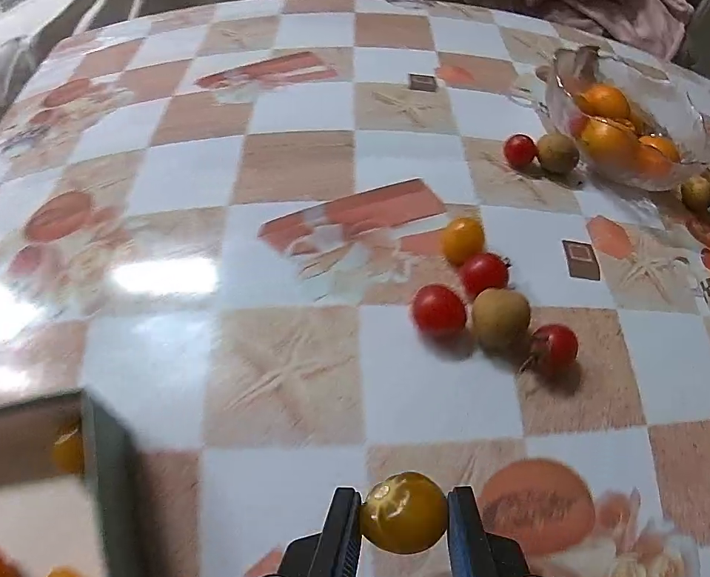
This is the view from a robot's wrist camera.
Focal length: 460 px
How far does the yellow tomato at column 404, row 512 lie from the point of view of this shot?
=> 0.100 metres
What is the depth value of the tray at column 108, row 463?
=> 0.141 metres
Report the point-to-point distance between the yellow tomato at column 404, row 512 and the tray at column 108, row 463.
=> 0.111 metres
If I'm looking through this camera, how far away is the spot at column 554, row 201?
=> 0.247 metres
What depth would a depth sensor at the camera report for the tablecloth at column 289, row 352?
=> 0.189 metres
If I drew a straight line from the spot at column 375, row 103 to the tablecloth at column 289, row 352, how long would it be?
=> 0.186 metres
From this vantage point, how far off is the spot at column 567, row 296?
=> 0.210 metres
